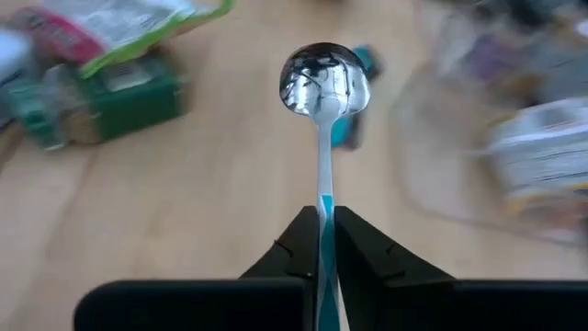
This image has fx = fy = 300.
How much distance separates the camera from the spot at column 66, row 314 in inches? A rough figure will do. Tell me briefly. Estimated at 6in.
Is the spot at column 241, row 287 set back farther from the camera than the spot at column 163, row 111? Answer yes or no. No.
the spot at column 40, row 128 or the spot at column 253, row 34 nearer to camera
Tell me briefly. the spot at column 40, row 128
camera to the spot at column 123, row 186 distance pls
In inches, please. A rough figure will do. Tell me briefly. Estimated at 8in.
